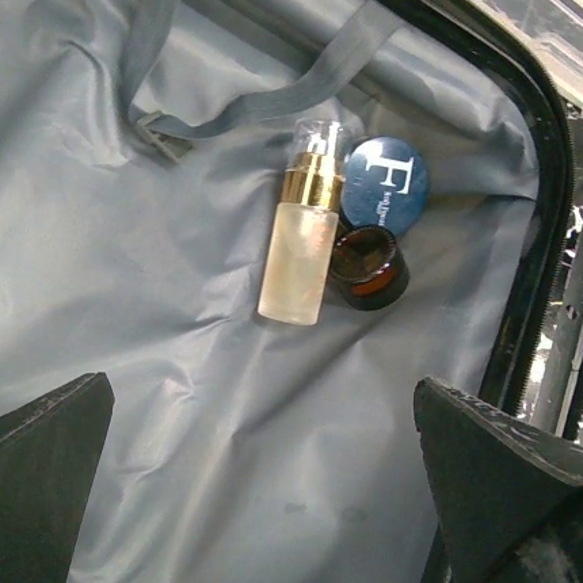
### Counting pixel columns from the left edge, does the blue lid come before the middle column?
No.

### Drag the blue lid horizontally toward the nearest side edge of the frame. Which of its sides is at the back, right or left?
Left.

